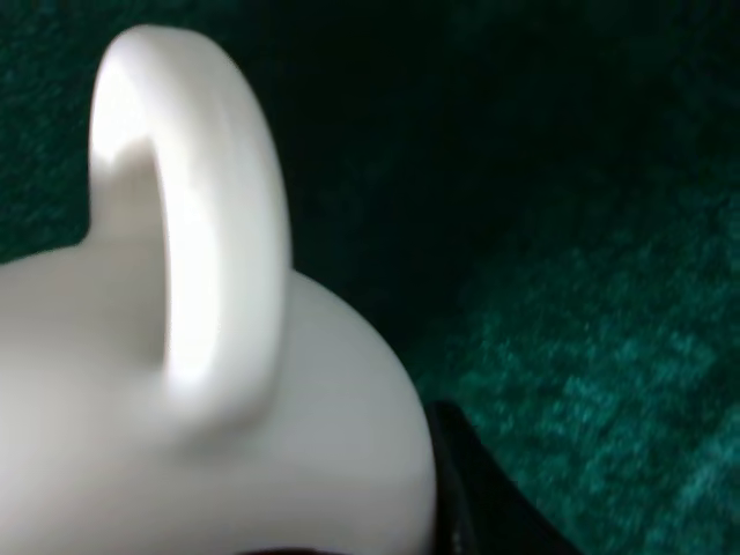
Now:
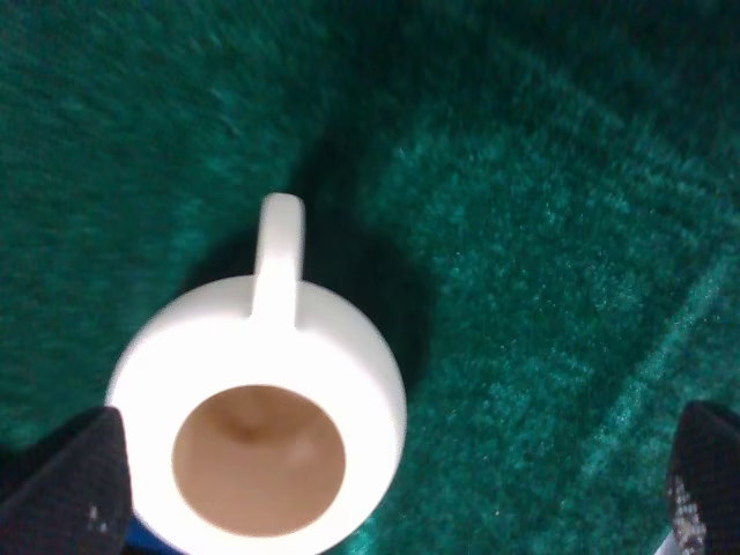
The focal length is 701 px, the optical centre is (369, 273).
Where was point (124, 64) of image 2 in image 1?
out of view
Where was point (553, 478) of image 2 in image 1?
[643, 498]
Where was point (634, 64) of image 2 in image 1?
out of view
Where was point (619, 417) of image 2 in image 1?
out of view
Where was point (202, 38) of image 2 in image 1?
out of view
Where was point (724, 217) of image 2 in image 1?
out of view
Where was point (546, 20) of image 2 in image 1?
out of view
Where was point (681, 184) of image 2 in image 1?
out of view
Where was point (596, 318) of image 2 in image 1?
[727, 282]
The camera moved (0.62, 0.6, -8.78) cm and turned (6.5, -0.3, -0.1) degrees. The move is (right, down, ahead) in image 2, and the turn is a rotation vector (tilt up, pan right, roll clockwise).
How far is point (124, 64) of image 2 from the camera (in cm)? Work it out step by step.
In image 1: out of view, so can't triangulate
Estimated depth ≈ 22.1 cm
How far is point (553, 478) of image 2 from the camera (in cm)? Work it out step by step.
In image 1: (643, 498)
Lens distortion: small
Corrected for the turn = (643, 498) rotated by (-6.5, 0.3, 0.1) degrees = (659, 591)
Parallax in y = 591 − 478 = 113 px
Pixels from centre = 591 − 273 = 318 px
Depth = (focal length × move down − pixels from centre × move ahead) / parallax = (701 × 0.6 − 318 × (-8.78)) / 113 = (420.6 − (-2792.04)) / 113 = 3212.64 / 113 = 28.4 cm
